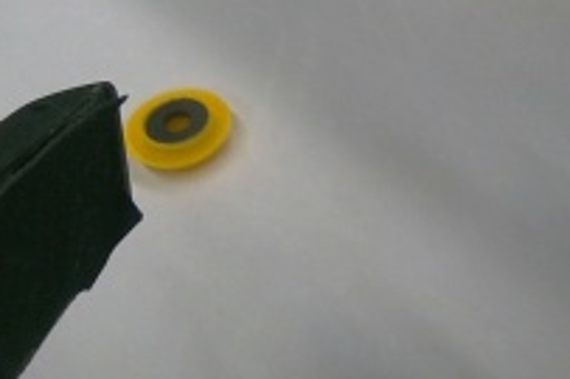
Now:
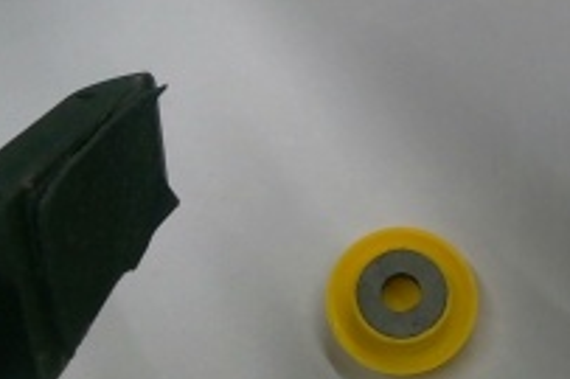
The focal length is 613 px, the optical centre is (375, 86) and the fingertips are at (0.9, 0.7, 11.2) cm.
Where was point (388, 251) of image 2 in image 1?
[171, 99]
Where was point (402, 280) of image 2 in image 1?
[179, 116]
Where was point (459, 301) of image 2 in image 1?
[217, 123]
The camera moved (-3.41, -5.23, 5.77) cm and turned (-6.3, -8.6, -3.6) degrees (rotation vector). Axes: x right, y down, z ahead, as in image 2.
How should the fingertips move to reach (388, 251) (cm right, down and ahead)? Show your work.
In image 1: (171, 99)
Lens distortion: small
With the camera's turn undone = (171, 99) rotated by (6.3, 8.6, 3.6) degrees = (270, 23)
Disparity in y = 23 - 251 = -228 px
Pixels from centre = 23 - 86 = -63 px
Depth = (focal length * move down - pixels from centre * move ahead) / disparity = (613 * (-5.23) - (-63) * 5.77) / (-228) = (-3205.99 - (-363.51)) / (-228) = -2842.48 / (-228) = 12.5 cm
Right of the camera = (x - centre x) * depth / focal length = (388 - 375) * 12.5 / 613 = 0.3 cm
Down from the camera = (y - centre y) * depth / focal length = (251 - 86) * 12.5 / 613 = 3.4 cm
From the fingertips = (right, down, depth) - fingertips = (0.3, 3.4, 12.5) - (0.9, 0.7, 11.2) = (-0.6, 2.7, 1.3) cm
If I closed now, would that point be between the fingertips? no
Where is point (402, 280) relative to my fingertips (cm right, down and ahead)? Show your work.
In image 1: (179, 116)
Lens distortion: small
With the camera's turn undone = (179, 116) rotated by (6.3, 8.6, 3.6) degrees = (277, 39)
Disparity in y = 39 - 280 = -241 px
Pixels from centre = 39 - 86 = -47 px
Depth = (focal length * move down - pixels from centre * move ahead) / disparity = (613 * (-5.23) - (-47) * 5.77) / (-241) = (-3205.99 - (-271.19)) / (-241) = -2934.8 / (-241) = 12.2 cm
Right of the camera = (x - centre x) * depth / focal length = (402 - 375) * 12.2 / 613 = 0.5 cm
Down from the camera = (y - centre y) * depth / focal length = (280 - 86) * 12.2 / 613 = 3.9 cm
From the fingertips = (right, down, depth) - fingertips = (0.5, 3.9, 12.2) - (0.9, 0.7, 11.2) = (-0.4, 3.2, 1.0) cm
If I closed now, would that point be between the fingertips? no
